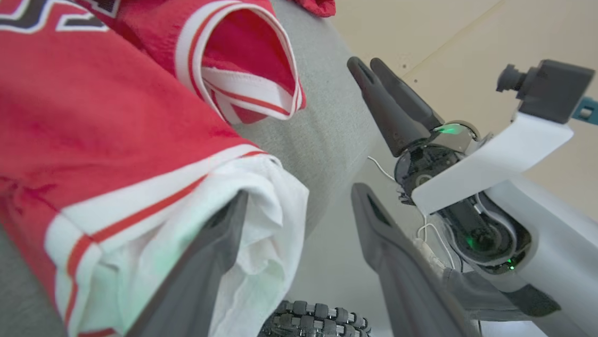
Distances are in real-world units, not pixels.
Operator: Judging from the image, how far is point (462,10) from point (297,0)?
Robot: approximately 99.6 centimeters
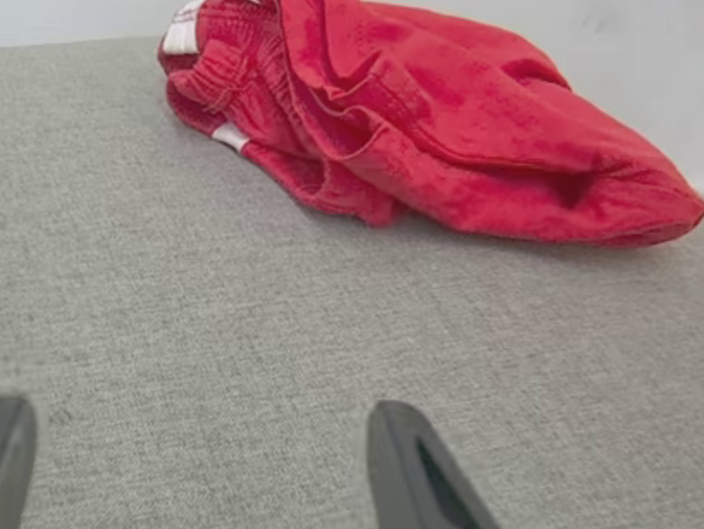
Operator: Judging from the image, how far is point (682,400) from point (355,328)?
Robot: approximately 9.3 centimeters
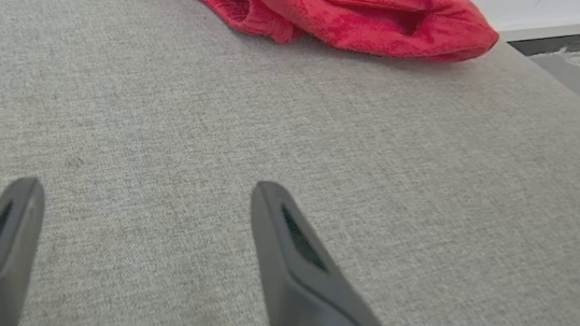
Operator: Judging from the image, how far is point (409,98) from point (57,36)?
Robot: approximately 17.1 centimeters
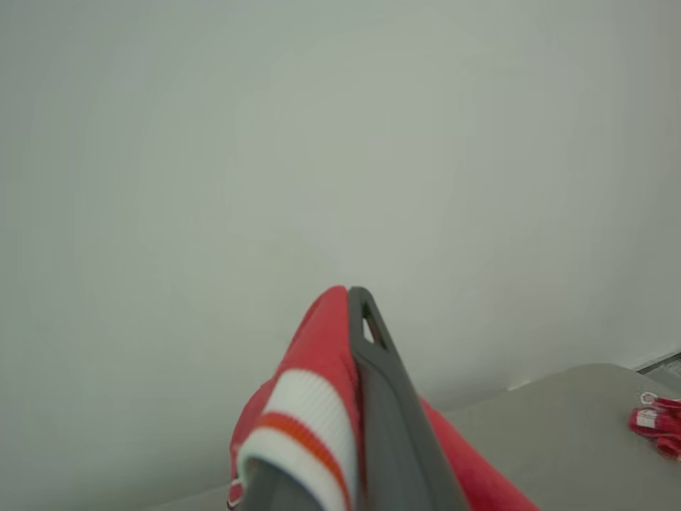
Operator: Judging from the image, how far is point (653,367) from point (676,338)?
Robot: approximately 12.4 centimeters
